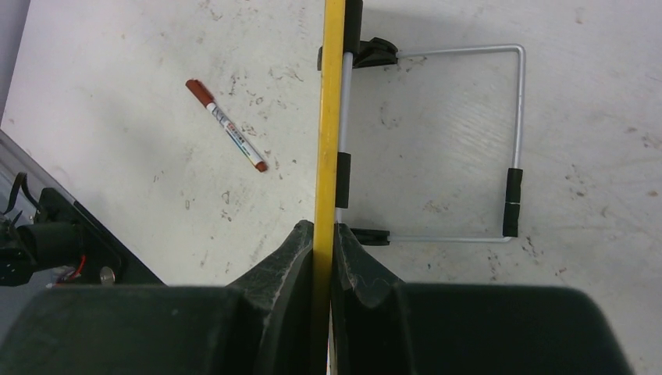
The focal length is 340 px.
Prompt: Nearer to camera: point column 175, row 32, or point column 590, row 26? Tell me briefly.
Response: Should be point column 590, row 26.

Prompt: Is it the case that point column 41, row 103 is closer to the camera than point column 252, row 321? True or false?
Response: false

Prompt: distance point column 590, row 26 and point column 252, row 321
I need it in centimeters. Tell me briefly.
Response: Somewhere around 30.9 centimeters.

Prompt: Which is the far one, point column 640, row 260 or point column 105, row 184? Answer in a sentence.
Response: It would be point column 105, row 184.

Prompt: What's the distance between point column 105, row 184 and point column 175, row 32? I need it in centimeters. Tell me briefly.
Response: About 22.8 centimeters, straight-line.

